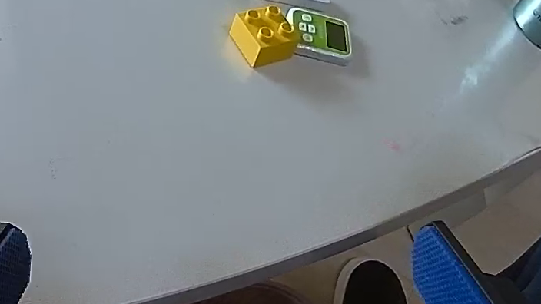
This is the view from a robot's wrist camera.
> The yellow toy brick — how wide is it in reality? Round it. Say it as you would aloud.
three centimetres
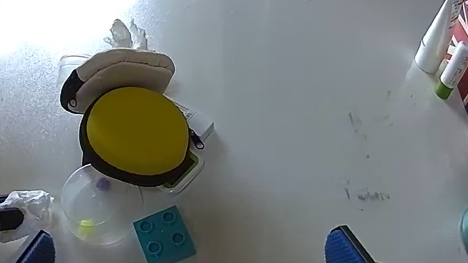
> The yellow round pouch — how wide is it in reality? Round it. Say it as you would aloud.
seven centimetres
